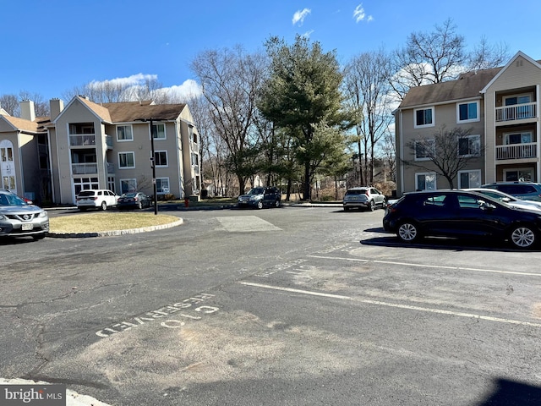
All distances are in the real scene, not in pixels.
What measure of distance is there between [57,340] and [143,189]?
39859 millimetres

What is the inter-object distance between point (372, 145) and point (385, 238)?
42834 mm

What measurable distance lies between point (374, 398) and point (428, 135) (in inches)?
1304

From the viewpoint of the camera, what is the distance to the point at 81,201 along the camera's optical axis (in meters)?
31.0

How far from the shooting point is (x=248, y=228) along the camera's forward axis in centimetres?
1592

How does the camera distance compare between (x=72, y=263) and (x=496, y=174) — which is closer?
(x=72, y=263)

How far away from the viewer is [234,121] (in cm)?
4884

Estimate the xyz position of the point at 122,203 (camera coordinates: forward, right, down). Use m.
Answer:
(31.70, -12.78, 0.04)

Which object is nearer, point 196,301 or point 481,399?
point 481,399

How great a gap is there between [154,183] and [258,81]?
27.7 meters

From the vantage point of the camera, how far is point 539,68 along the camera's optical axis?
27719 millimetres

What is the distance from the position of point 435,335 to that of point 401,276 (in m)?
2.89

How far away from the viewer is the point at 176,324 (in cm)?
490

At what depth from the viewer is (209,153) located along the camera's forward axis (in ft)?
203

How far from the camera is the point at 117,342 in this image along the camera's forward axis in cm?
434

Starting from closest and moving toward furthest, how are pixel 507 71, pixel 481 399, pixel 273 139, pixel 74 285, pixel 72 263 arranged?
pixel 481 399, pixel 74 285, pixel 72 263, pixel 507 71, pixel 273 139

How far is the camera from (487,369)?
353 cm

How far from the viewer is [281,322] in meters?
4.88

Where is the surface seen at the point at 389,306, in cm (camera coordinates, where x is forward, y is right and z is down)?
(539, 174, 152)

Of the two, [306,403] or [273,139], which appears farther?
[273,139]

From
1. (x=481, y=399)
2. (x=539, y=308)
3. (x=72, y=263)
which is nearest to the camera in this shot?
(x=481, y=399)

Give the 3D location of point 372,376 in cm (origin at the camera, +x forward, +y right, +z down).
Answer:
(345, 95, 163)

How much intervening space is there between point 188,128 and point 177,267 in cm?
3876
